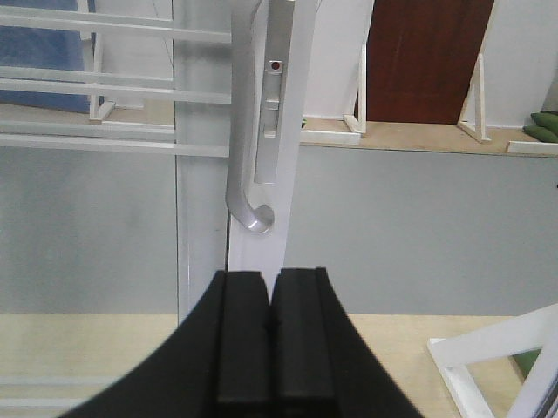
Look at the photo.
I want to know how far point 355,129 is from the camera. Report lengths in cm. 308.1 centimeters
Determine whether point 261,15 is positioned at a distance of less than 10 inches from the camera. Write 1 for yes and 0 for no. 0
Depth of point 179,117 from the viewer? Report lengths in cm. 47.7 centimeters
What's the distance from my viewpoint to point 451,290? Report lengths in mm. 1655 millimeters
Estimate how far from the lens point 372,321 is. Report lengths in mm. 1424 millimeters
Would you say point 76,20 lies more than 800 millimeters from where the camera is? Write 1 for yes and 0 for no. 0
